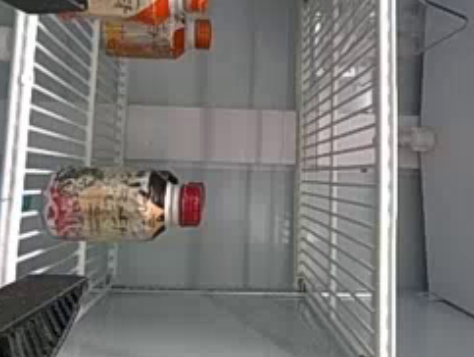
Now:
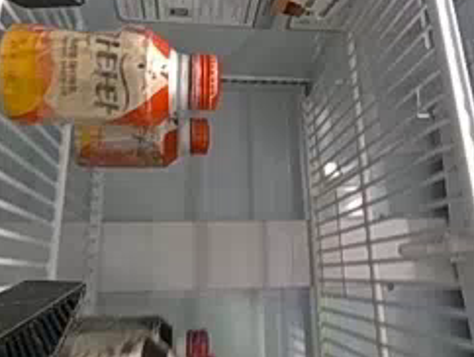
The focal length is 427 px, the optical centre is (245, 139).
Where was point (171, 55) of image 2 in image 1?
out of view
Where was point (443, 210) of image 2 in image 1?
[417, 109]
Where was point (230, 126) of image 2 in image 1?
[236, 27]
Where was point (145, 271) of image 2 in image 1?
[162, 145]
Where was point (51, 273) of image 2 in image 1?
[89, 133]
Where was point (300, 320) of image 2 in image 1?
[286, 190]
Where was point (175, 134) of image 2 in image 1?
[182, 32]
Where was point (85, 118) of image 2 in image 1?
[108, 16]
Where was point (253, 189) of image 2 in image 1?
[253, 83]
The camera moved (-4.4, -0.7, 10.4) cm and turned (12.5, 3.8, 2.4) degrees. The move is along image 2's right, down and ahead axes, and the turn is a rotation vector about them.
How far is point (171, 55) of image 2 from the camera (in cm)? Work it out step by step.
In image 1: out of view, so can't triangulate
Depth ≈ 26.4 cm
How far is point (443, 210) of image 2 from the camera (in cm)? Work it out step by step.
In image 1: (417, 109)
Lens distortion: small
Corrected for the turn = (417, 109) rotated by (-12.5, -3.8, -2.4) degrees = (386, 196)
Parallax in x = 386 - 443 = -57 px
Pixels from centre = 386 - 245 = 141 px
Depth = (focal length * move right - pixels from centre * move ahead) / parallax = (427 * (-4.4) - 141 * 10.4) / (-57) = (-1878.8 - 1466.4) / (-57) = -3345.2 / (-57) = 58.7 cm
